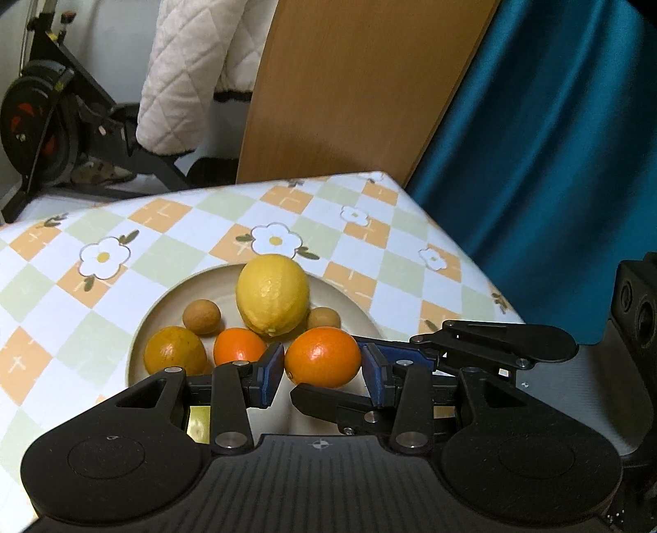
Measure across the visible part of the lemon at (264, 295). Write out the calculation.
True span ~ 5.4 cm
Edges: (235, 295), (309, 295)
Span in the image = 309 - 235 = 74 px
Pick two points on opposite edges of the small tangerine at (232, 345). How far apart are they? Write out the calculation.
True span ~ 3.5 cm
Edges: (213, 347), (265, 342)
Span in the image = sqrt((265 - 213)**2 + (347 - 342)**2) = 52 px
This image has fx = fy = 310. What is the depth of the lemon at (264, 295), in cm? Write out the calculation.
Distance from the camera = focal length * true span / span in the image = 310 * 5.4 / 74 = 22.6 cm
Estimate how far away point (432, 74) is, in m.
0.387
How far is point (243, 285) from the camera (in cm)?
21.5
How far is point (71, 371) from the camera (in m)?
0.167
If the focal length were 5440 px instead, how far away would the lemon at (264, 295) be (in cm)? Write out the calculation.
Distance from the camera = focal length * true span / span in the image = 5440 * 5.4 / 74 = 397.0 cm
